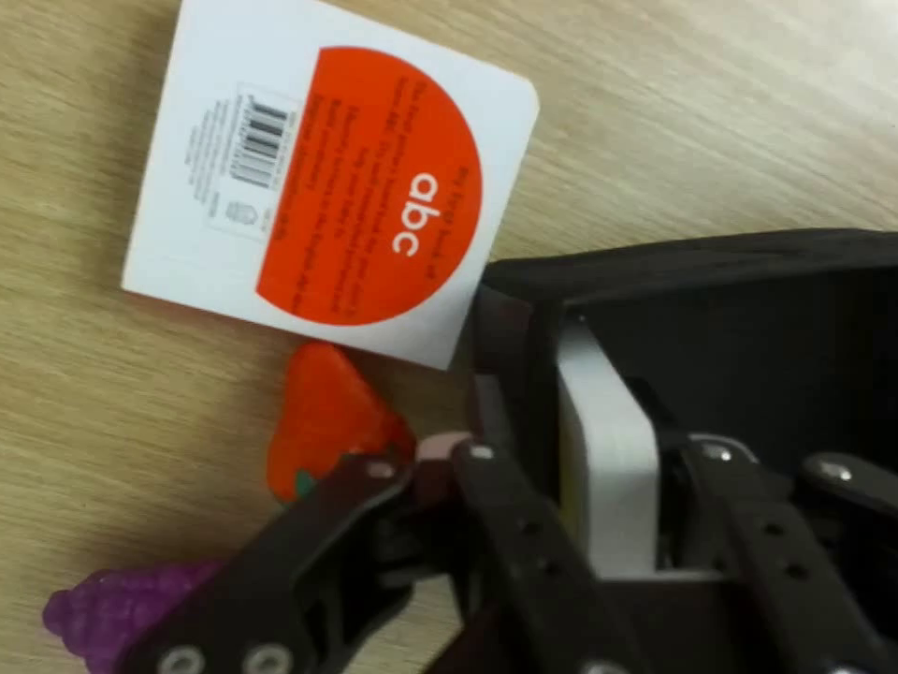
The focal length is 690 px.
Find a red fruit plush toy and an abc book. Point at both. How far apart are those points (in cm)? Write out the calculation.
Red fruit plush toy: at (331, 417), depth ≈ 19.2 cm
Abc book: at (336, 188), depth ≈ 19.6 cm
Difference across the image ≈ 6.5 cm
Depth difference = 19.6 - 19.2 = 0.4 cm
Straight-line distance = sqrt(difference across the image^2 + depth difference^2) = sqrt(6.5^2 + 0.4^2) = 6.5 cm
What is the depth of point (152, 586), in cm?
20.4
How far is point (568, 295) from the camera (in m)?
0.168
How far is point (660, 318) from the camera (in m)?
0.244
